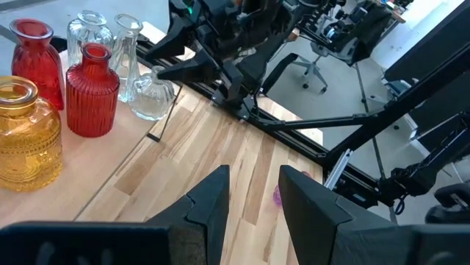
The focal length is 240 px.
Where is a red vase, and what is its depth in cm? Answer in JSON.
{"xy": [92, 79], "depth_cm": 28.2}
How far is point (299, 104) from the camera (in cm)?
279.3
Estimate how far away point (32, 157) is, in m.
0.23
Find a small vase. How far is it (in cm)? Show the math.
Location: (152, 91)
Edges: (132, 110), (170, 83)
Size in pixels = √((170 − 132)² + (110 − 83)²) = 47 px
Physical size ≈ 7.9 cm
Distance = focal length × physical size / size in pixels = 240 × 7.9 / 47 = 40.3 cm
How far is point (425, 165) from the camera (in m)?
0.73
